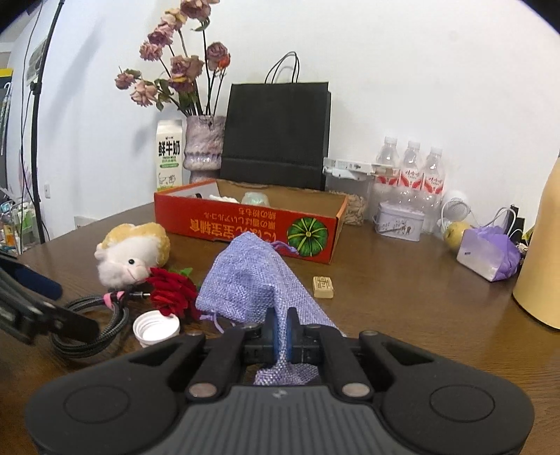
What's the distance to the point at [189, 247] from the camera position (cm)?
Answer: 39.3 centimeters
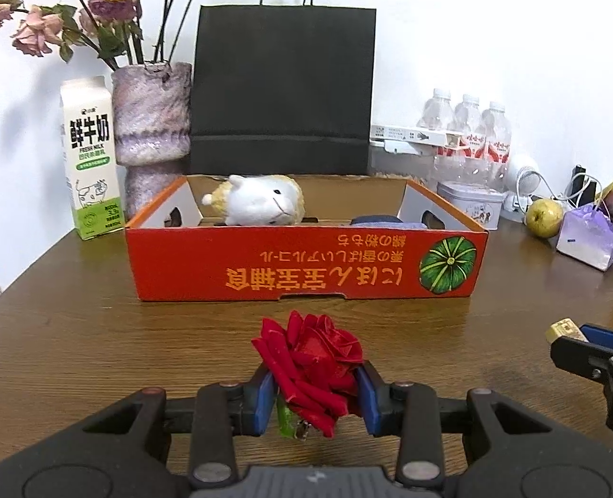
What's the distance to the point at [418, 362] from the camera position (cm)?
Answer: 23.8 centimeters
